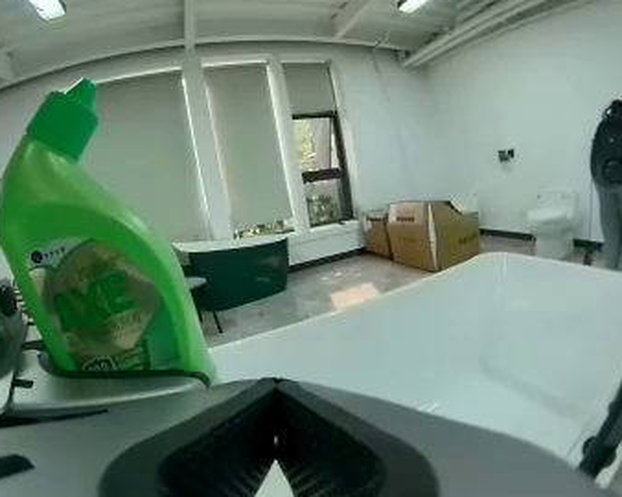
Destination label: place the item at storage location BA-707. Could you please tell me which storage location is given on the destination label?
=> The storage location is BA-707.
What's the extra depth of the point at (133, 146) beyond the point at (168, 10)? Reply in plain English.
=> by 0.58 m
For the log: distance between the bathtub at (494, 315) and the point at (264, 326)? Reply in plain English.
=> Best guess: 1.46 m.
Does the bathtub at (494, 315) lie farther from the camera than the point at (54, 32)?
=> no
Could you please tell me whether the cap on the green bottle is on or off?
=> It is on
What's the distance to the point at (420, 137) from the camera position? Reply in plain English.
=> Close to 3.60 m.
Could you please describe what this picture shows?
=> A bright white room with a green AXE bottle on the left, a large white tub in front, and cardboard boxes, a toilet and windows with blinds in the background.
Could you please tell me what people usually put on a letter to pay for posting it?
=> A postage stamp
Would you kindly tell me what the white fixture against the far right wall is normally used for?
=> Using the bathroom
